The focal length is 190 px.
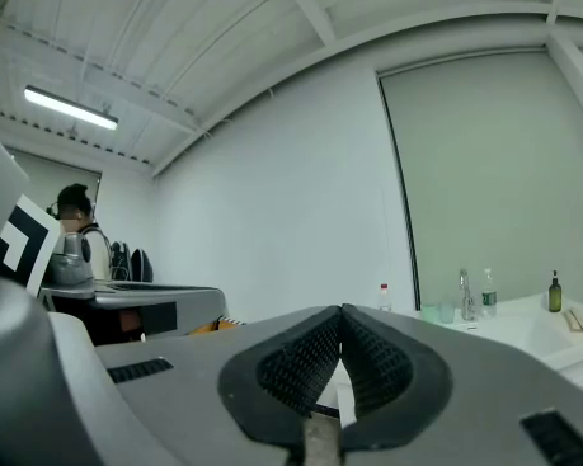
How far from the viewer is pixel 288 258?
1.432 meters

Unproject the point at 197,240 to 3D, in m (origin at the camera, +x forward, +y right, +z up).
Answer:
(2.316, -1.132, -0.105)

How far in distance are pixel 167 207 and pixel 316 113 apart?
2.957m

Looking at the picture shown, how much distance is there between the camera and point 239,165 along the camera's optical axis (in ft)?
6.352

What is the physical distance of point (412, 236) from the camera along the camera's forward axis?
3.480 feet

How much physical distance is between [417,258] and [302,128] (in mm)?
1334

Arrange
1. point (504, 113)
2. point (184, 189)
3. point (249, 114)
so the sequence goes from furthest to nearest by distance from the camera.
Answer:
point (184, 189) > point (249, 114) > point (504, 113)

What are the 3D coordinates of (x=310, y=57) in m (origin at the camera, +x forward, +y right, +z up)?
(1.296, 0.086, 1.536)

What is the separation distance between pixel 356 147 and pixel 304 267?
35.56 inches

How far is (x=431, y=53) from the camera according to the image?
2.998 ft

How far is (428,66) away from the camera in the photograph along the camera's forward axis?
98.8 cm

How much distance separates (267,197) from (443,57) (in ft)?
6.558

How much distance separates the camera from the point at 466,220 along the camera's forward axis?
0.860m

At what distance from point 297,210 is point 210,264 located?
1254mm

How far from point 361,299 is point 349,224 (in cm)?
46.5

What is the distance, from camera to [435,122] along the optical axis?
3.228ft

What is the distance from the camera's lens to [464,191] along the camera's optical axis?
87.3 cm

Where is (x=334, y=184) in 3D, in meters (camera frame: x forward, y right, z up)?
(1.244, 0.286, 0.326)

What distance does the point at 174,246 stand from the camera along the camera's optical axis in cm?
275.8

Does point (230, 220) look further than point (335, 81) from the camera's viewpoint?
Yes

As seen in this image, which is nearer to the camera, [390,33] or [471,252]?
[471,252]

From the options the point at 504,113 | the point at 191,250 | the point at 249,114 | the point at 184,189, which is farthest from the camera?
the point at 184,189

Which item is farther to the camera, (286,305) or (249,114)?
(249,114)
